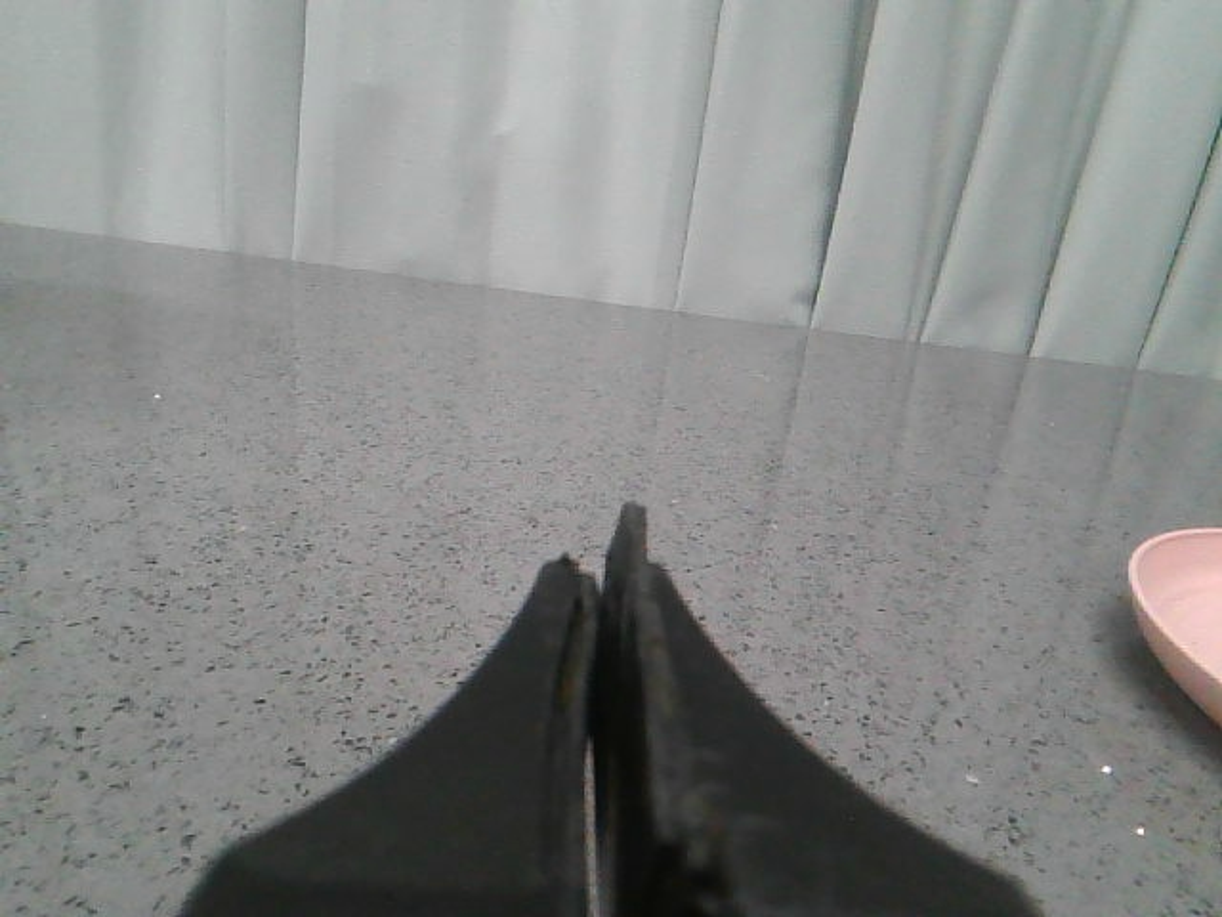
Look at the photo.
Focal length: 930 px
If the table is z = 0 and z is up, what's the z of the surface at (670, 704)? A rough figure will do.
~5 in

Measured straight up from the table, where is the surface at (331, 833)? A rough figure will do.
~5 in

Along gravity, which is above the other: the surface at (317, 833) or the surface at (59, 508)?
The surface at (317, 833)

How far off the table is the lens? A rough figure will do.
~7 in

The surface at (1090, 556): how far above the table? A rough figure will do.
~0 in

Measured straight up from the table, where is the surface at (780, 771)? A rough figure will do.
~5 in

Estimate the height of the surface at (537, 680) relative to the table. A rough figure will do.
~5 in

